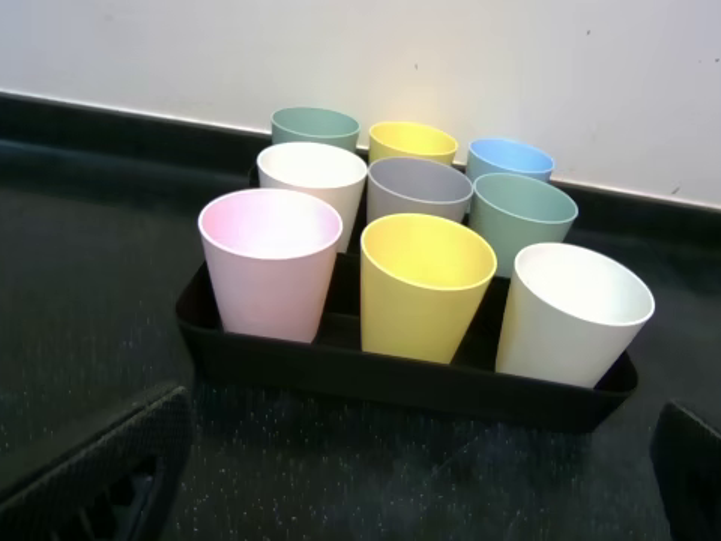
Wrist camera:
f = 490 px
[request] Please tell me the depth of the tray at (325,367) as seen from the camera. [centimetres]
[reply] 27.5
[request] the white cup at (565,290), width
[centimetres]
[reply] 7.1
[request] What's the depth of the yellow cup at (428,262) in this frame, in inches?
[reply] 12.7
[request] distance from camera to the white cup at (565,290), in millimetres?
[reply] 310
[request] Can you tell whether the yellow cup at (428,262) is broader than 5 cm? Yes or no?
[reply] yes
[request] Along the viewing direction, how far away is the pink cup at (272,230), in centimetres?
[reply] 31.6
